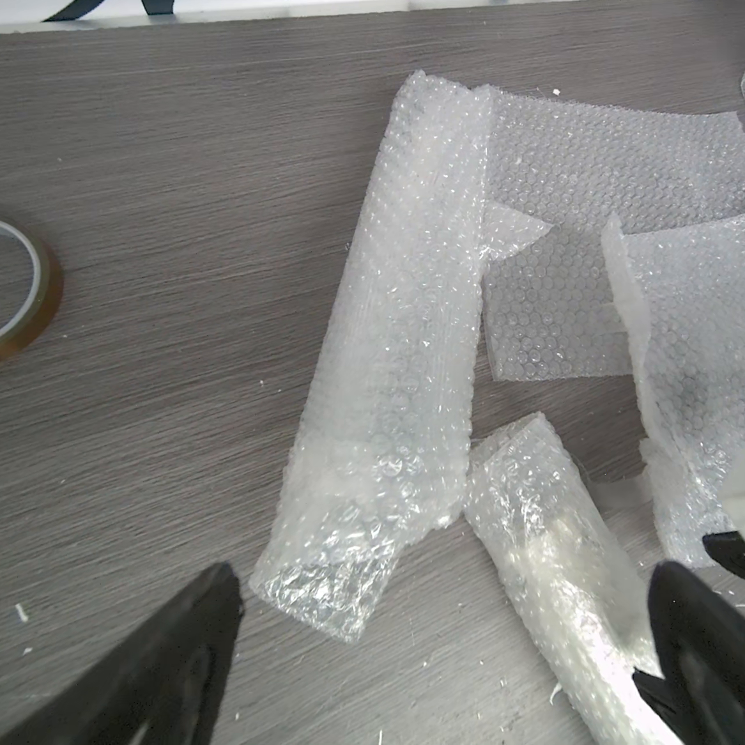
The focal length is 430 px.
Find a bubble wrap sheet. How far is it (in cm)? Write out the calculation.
Location: (576, 590)
Endpoints: (524, 623), (630, 561)
Size in pixels = √((630 − 524)² + (623 − 561)²) = 123 px
Physical size ≈ 7.0 cm
Depth = focal length × physical size / size in pixels = 430 × 7.0 / 123 = 24.5 cm
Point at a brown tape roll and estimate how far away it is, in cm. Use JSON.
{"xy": [27, 321], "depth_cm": 25.3}
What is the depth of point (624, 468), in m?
0.320
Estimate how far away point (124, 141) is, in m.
0.313
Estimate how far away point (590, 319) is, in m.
0.349
